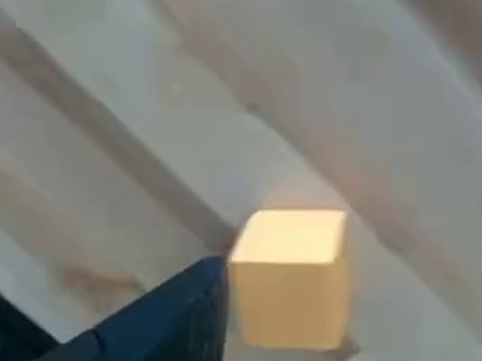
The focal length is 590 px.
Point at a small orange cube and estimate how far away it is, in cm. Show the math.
Location: (294, 279)
Edges: (289, 209), (289, 349)
Apparent size = 349 - 209 = 140 px
Actual size: about 4.1 cm
Distance = focal length * actual size / apparent size = 590 * 4.1 / 140 = 17.3 cm
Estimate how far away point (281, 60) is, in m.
0.160
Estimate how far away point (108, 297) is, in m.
0.209
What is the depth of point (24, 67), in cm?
17.5
